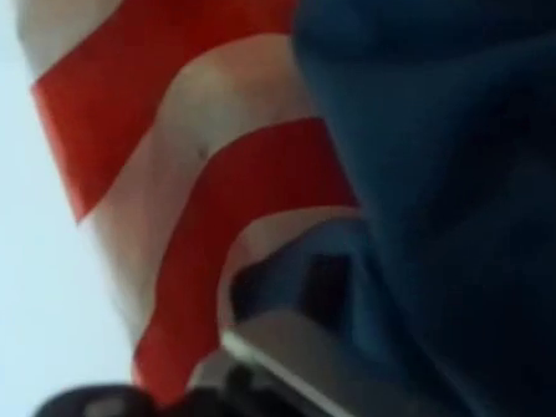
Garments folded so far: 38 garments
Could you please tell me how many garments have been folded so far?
38 garments
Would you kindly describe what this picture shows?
It is a blurry close-up of striped fabric and dark fabric against a pale background, with part of a gripper near the bottom edge.
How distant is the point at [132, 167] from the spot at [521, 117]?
Roughly 71 millimetres.
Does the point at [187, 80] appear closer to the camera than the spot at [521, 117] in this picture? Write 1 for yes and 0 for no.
0
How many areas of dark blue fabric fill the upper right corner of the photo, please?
Just one
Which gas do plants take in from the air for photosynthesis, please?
Carbon dioxide
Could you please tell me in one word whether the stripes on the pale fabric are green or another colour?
Red
